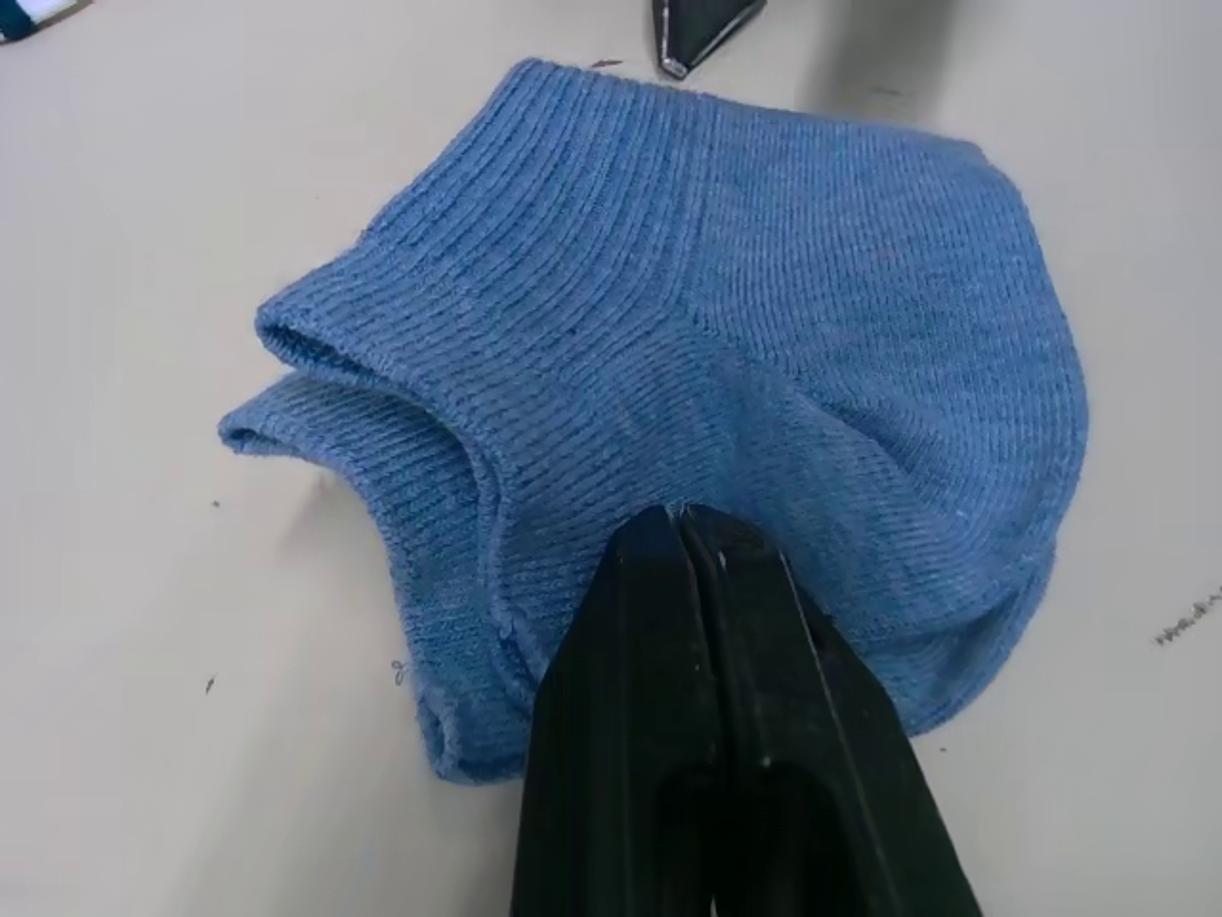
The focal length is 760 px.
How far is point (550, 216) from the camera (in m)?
0.107
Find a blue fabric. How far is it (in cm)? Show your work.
Location: (646, 295)
Edges: (241, 450), (1076, 357)
Span in the image = √((1076 − 241)² + (450 − 357)²) = 840 px
Physical span ≈ 10.8 cm
Depth = focal length × physical span ÷ span in the image = 760 × 10.8 ÷ 840 = 9.8 cm
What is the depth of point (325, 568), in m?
0.112
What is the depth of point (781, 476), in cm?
9.6
